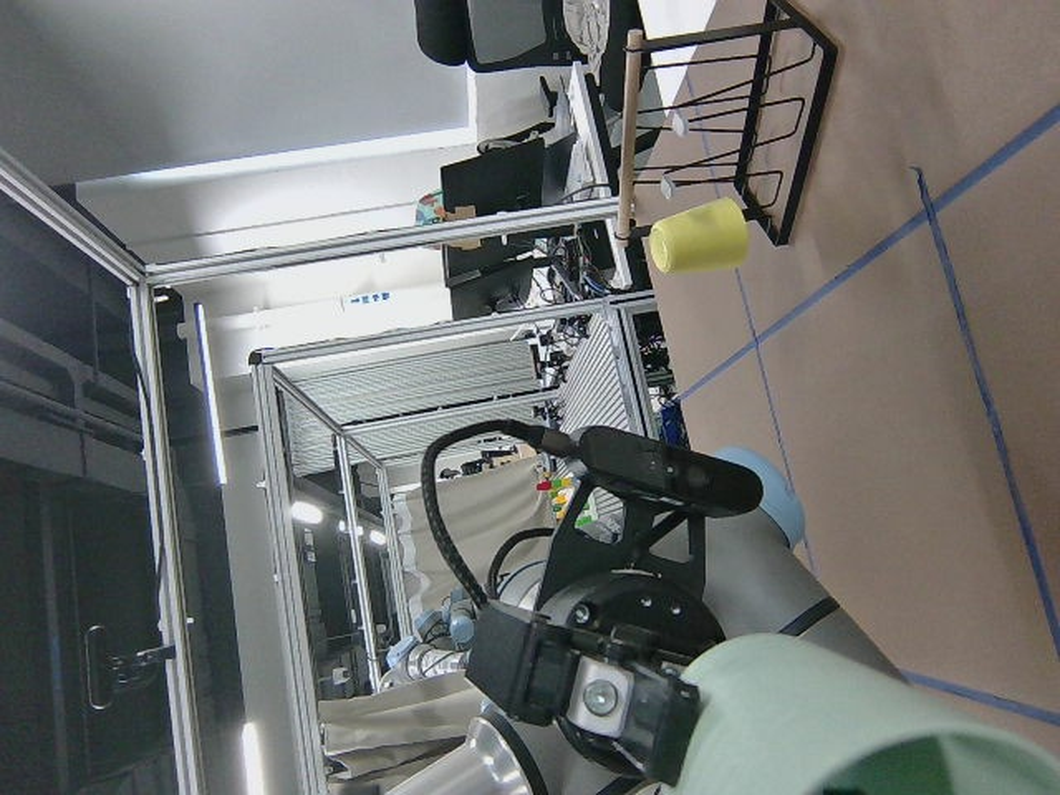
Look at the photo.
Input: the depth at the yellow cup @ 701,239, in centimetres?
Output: Maybe 79.5 centimetres.
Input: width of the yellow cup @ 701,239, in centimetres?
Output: My estimate is 6.4 centimetres.
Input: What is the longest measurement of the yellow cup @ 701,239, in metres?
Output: Best guess, 0.101 metres.
